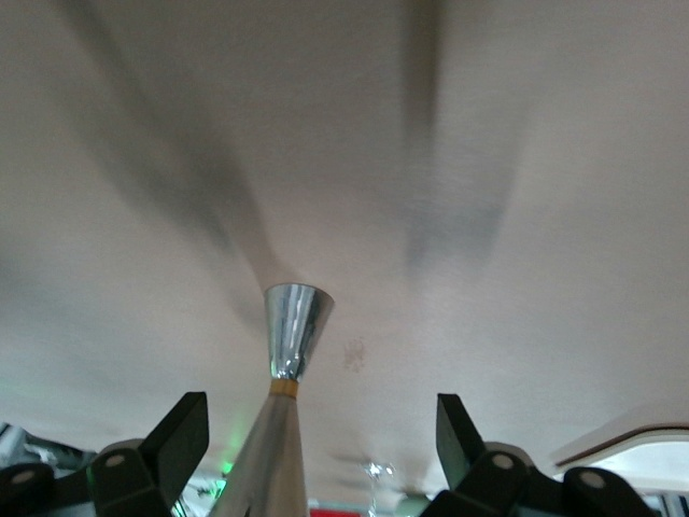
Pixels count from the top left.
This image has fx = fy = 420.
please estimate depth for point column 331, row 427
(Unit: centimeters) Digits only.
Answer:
51.1
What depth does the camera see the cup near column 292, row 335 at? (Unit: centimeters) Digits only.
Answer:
22.6
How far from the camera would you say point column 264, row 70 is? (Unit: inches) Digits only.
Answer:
4.8
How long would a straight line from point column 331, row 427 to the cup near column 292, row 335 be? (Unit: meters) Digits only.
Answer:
0.328
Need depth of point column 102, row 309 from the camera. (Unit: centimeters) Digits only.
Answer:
27.5
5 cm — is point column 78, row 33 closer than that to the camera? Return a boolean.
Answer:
False
